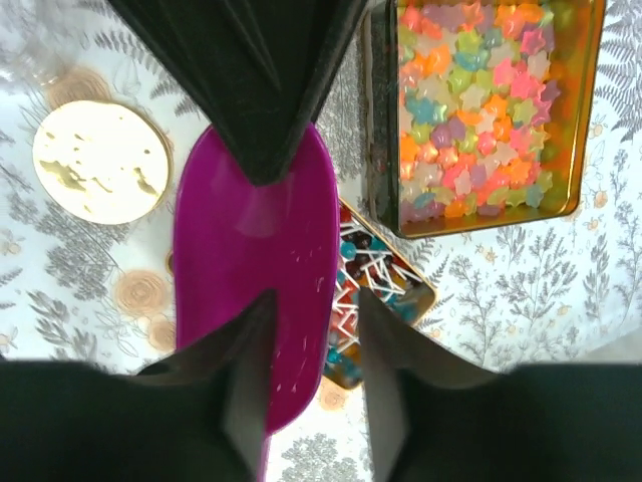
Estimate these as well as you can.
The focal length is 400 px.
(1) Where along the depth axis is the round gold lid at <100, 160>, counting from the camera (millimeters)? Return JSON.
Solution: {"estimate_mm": 267}
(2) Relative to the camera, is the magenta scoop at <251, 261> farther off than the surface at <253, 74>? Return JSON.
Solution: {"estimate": true}
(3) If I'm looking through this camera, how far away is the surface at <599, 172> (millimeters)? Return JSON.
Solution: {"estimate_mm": 396}
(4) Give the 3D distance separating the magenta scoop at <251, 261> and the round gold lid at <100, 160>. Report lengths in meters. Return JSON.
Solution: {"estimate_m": 0.185}
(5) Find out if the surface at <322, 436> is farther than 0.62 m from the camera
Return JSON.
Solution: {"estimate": false}
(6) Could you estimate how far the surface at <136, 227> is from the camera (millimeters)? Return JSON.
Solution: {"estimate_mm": 295}
